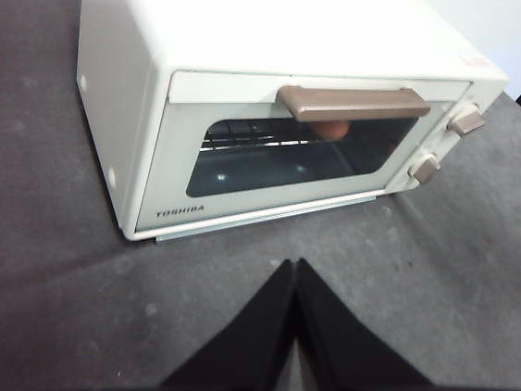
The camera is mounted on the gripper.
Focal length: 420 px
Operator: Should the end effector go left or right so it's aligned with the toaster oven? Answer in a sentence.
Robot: I'm going with left.
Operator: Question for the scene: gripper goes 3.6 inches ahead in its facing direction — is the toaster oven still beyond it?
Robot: Yes.
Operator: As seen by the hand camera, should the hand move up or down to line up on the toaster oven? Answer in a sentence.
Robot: Go up.
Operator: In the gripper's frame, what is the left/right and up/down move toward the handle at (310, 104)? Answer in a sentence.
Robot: Move 0.3 inches to the right and 0.5 inches up.
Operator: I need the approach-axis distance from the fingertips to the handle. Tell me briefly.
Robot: 6.8 inches ahead.
